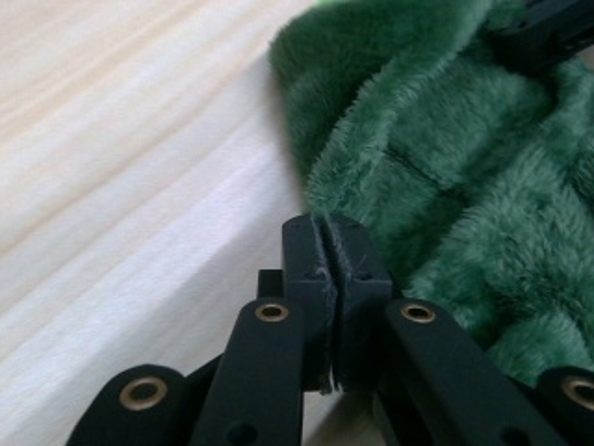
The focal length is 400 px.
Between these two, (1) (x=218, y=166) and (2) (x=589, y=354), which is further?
(1) (x=218, y=166)

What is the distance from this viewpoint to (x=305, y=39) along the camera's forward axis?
4.97 inches

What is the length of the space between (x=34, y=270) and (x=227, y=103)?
0.08 metres

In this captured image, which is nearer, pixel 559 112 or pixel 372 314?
pixel 372 314

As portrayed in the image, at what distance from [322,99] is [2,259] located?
0.348 feet

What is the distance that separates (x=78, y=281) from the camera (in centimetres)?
11.4

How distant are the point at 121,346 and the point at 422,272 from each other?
0.272ft

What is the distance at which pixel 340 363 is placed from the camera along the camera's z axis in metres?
0.08

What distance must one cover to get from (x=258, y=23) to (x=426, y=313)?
136mm

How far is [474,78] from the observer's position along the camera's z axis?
138mm

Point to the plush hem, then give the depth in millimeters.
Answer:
(327, 199), 109 millimeters

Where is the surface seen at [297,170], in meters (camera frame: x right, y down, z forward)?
(0.000, -0.018, 0.134)

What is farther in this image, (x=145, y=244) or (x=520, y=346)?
(x=145, y=244)

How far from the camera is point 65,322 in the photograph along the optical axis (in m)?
0.11

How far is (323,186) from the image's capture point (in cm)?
10.9

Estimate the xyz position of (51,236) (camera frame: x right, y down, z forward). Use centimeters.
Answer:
(-7.4, 0.4, 11.7)

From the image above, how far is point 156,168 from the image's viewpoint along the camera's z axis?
0.429 ft

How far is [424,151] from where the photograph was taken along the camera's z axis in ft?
0.40
